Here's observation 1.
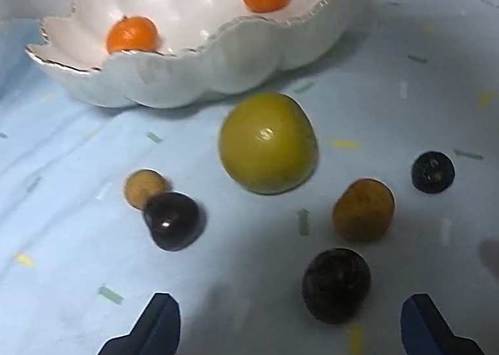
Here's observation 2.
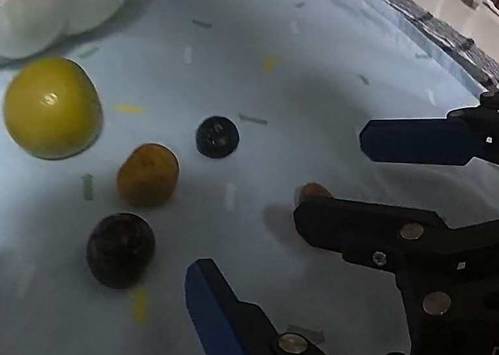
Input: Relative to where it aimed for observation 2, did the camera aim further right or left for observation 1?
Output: Left
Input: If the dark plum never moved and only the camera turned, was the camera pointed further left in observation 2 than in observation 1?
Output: No
